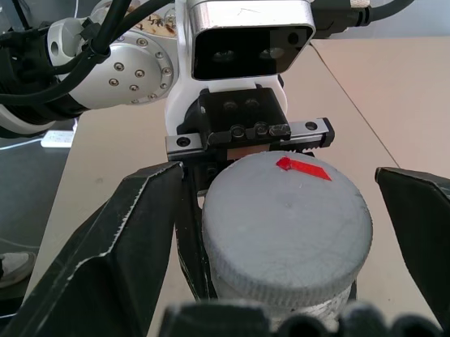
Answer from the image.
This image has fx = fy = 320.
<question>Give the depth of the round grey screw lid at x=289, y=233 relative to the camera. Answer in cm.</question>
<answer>I'd say 8.1 centimetres.</answer>
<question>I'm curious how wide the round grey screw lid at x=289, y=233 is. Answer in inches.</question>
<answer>Just about 1.8 inches.</answer>
